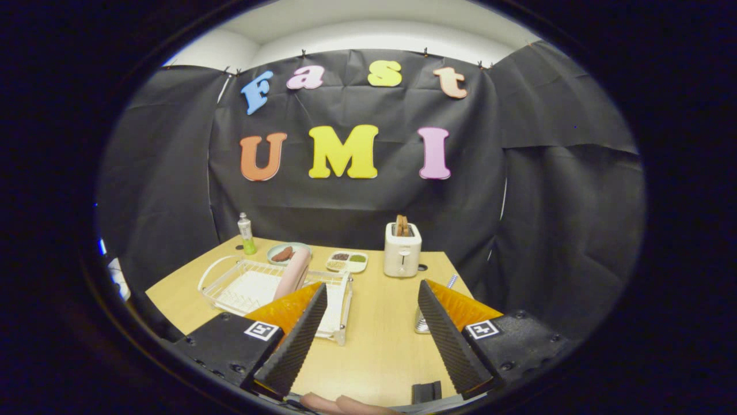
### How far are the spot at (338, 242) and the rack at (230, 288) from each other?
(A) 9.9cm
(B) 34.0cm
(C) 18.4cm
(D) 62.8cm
(D)

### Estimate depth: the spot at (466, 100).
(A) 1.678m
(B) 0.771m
(B)

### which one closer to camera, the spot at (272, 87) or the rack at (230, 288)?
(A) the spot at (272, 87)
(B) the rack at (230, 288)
(B)

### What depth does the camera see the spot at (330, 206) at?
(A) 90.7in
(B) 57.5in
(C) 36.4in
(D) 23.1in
(C)

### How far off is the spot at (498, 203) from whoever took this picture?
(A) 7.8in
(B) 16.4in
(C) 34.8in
(C)

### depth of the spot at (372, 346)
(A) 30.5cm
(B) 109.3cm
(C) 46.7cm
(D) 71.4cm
(A)

